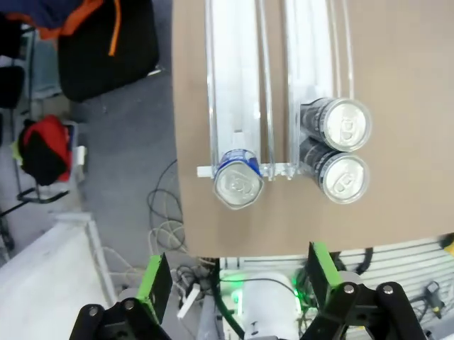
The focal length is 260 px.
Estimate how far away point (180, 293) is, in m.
1.548
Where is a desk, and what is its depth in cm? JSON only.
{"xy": [398, 57], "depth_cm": 34.5}
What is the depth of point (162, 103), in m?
1.284
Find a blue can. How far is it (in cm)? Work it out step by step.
Location: (238, 185)
Opposite edges: (214, 186), (259, 172)
Apparent size = √((259 - 214)² + (186 - 172)²) = 47 px
Actual size ≈ 5.0 cm
Depth = focal length · actual size / apparent size = 260 · 5.0 / 47 = 27.7 cm
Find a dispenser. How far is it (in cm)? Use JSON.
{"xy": [233, 86], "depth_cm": 37.5}
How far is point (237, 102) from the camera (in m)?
0.381
